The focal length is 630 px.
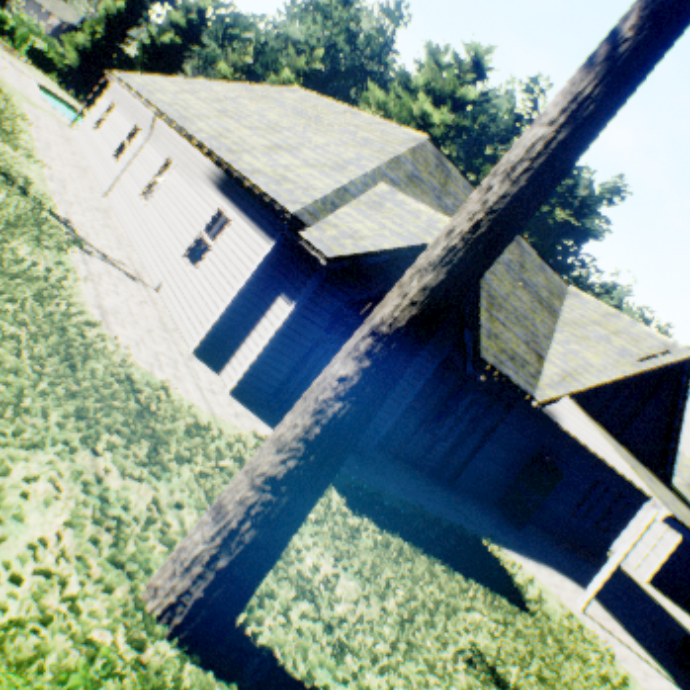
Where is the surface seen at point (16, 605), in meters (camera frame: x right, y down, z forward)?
(-2.41, 1.87, 4.92)

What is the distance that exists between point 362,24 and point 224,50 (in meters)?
15.2

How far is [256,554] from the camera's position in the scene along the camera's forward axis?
5.72 m

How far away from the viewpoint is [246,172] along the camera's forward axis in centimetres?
1423

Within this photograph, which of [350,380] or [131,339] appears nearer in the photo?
[350,380]

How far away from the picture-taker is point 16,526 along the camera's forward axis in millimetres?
5567

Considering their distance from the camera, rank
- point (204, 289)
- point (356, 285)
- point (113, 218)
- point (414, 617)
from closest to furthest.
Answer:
point (414, 617) → point (356, 285) → point (204, 289) → point (113, 218)

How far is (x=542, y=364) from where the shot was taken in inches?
789

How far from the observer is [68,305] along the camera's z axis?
1037 cm

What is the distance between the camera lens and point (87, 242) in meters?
14.5

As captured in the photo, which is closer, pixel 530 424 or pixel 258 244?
pixel 258 244

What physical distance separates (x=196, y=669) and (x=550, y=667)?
8076 mm

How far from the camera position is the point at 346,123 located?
20.1m

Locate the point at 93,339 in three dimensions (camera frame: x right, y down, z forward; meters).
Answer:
(-3.90, -0.14, 9.87)

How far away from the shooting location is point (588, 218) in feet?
248

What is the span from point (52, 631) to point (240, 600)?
1540mm

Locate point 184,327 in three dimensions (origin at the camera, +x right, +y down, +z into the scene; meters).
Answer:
(-3.39, -0.44, 13.40)

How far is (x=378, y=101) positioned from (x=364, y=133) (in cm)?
3784

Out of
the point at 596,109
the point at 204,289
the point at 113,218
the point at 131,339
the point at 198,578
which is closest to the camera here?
the point at 596,109

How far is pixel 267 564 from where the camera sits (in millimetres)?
5885

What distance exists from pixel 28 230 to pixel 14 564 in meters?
8.78

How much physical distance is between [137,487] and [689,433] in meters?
47.5

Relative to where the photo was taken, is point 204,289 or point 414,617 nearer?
point 414,617
